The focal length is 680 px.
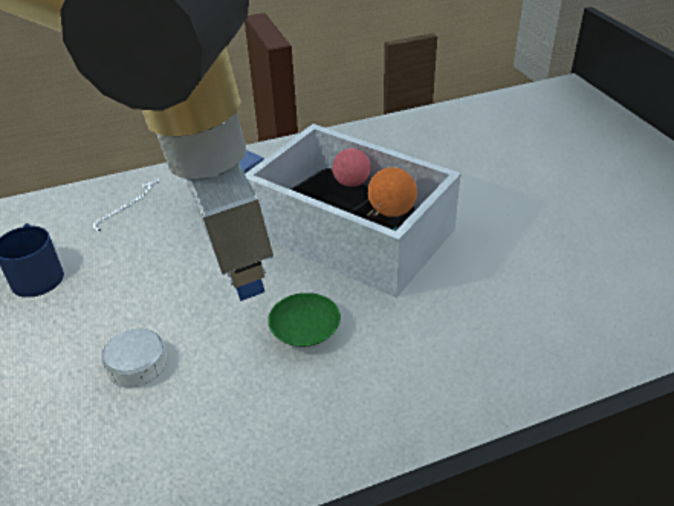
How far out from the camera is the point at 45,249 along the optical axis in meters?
1.058

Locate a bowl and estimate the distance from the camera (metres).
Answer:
(304, 318), 1.028 metres

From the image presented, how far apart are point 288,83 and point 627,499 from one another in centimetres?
161.6

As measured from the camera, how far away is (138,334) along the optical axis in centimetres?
97.3

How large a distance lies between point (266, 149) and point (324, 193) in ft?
0.697

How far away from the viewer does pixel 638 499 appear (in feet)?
2.872

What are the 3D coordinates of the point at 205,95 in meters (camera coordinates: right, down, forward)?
(-0.086, -0.103, 0.439)

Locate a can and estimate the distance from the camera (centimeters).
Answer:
[133, 356], 94.1 centimeters

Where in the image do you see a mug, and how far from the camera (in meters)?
(29, 269), 1.052 meters

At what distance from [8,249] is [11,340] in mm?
161

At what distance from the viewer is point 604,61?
1.511m

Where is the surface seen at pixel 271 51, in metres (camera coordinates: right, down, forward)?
(-0.200, -0.614, 2.045)

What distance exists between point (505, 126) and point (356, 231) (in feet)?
1.913

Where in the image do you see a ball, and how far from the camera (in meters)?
(350, 167), 1.143 meters

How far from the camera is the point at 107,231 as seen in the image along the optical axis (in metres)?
1.208

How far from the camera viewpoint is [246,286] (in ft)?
1.831

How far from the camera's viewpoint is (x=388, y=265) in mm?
1028

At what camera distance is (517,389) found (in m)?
0.924
